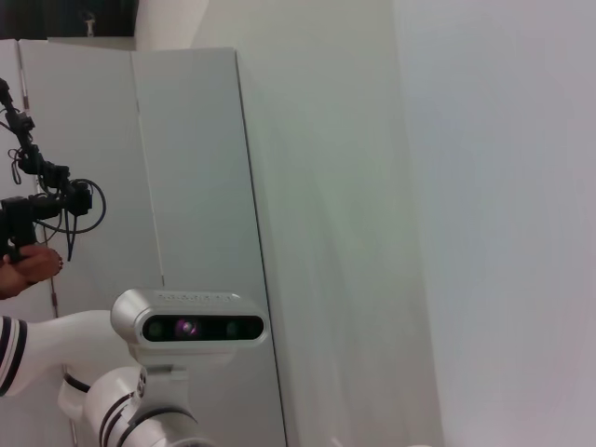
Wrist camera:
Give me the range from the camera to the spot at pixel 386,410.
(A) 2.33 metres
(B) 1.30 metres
B
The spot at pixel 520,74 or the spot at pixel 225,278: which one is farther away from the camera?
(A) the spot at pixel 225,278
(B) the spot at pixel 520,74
A
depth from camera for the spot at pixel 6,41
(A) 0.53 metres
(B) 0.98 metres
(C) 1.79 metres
C
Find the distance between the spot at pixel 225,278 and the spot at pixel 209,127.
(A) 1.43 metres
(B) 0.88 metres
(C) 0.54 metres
C
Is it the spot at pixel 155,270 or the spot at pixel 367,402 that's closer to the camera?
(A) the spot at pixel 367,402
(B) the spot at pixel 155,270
A
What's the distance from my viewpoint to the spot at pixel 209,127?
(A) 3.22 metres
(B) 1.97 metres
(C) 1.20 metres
B
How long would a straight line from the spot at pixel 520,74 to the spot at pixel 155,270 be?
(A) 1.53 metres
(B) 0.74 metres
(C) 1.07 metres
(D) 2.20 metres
A
